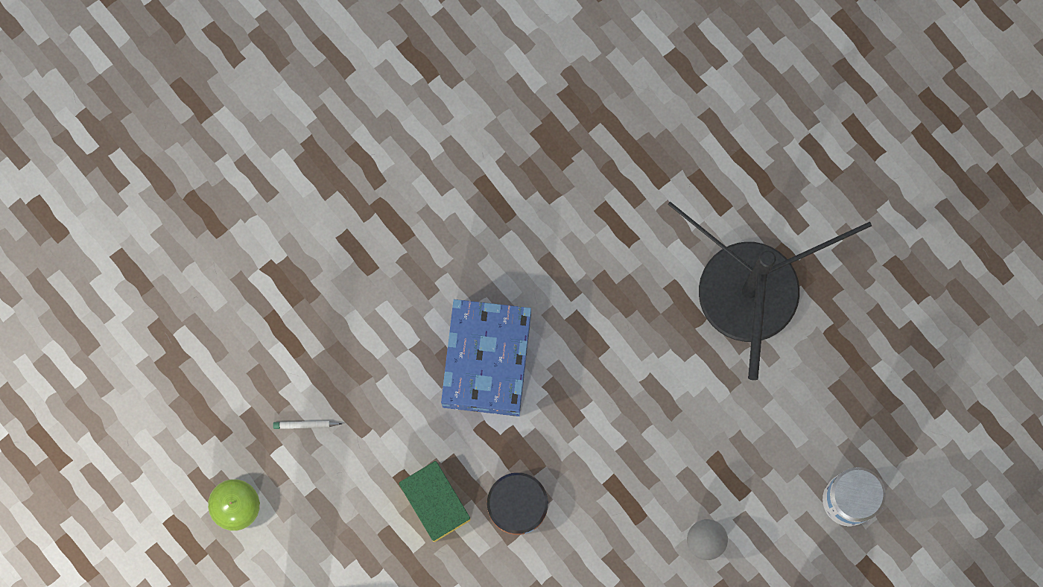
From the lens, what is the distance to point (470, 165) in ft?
11.834

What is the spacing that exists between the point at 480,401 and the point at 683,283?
34.3 centimetres

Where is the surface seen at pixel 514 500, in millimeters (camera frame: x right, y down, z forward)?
(-10, 287, 3499)

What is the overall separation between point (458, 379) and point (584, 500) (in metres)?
0.248

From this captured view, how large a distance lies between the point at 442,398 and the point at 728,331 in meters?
0.417

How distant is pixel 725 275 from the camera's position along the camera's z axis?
11.705ft

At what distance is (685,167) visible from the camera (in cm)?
360.6

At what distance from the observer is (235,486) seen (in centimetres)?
347.8

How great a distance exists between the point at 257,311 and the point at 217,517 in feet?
0.997

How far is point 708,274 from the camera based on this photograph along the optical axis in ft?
11.706

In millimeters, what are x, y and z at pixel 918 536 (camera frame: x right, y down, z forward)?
(555, 340, 3525)

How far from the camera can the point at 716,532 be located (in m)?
3.472

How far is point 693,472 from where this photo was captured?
11.611 ft

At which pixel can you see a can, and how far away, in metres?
(854, 496), 3.423 metres

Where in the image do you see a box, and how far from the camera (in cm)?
(486,357), 349.4 cm

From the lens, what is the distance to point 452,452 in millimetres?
3544
